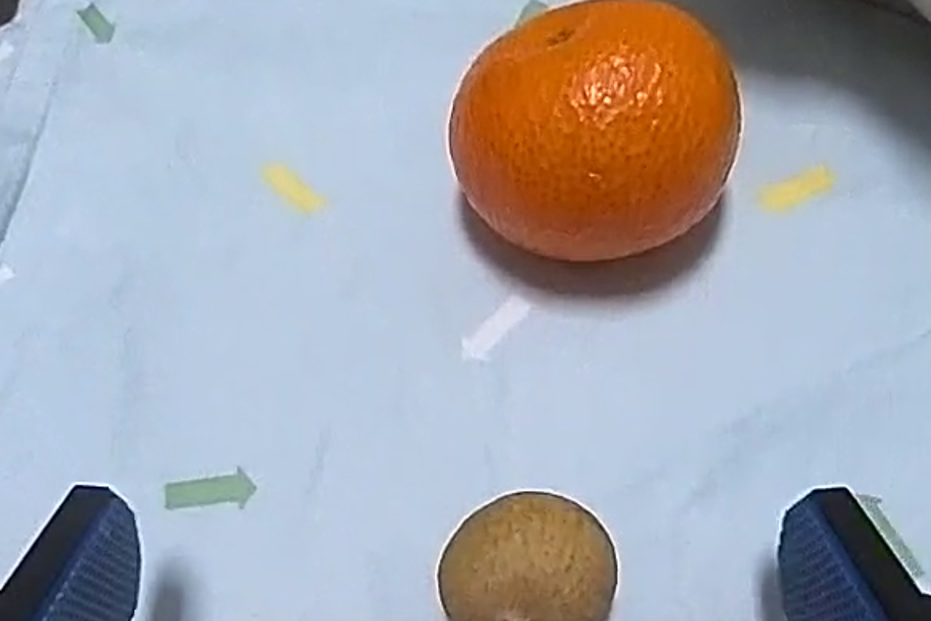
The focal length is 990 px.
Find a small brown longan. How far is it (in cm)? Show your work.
Location: (525, 576)
Endpoints: (437, 578), (618, 578)
Apparent size = 618 - 437 = 181 px
Actual size: about 2.3 cm
Distance = focal length * actual size / apparent size = 990 * 2.3 / 181 = 12.6 cm
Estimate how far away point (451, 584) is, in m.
0.121
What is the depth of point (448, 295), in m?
0.164
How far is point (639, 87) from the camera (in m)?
0.143
